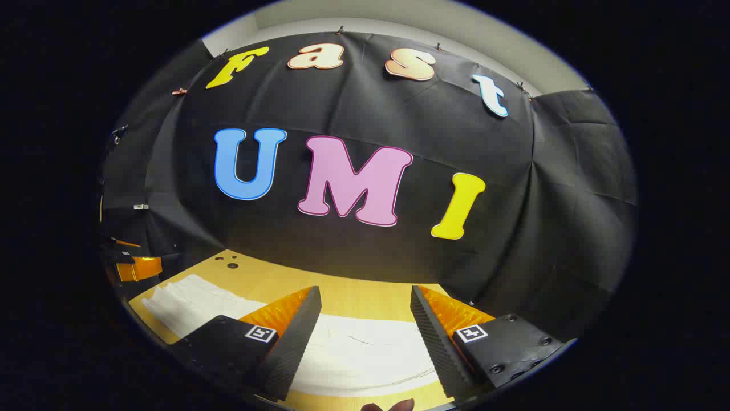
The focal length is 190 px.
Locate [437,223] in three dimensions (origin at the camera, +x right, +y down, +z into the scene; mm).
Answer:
(288, 61, 696)

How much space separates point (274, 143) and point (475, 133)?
0.778m

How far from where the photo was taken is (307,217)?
65.9cm

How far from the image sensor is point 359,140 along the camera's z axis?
581mm

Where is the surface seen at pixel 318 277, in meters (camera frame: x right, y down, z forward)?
(-0.208, 0.332, 0.731)

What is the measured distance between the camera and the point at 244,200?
2.014 ft

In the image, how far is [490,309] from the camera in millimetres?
688

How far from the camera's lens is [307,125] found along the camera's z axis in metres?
0.549

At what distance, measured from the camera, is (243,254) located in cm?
71.3

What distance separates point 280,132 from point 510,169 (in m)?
0.975

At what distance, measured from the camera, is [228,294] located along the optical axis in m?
0.448

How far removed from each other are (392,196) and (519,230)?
0.718 meters

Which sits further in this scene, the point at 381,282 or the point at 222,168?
the point at 381,282

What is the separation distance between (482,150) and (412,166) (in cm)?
33.4

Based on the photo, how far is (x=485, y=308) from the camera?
2.383 feet

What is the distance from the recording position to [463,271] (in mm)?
785

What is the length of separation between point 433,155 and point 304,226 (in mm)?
571

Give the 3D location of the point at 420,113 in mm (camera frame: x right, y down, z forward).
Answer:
(196, -400, 562)

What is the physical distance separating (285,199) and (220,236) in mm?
437

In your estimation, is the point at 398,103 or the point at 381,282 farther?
the point at 381,282
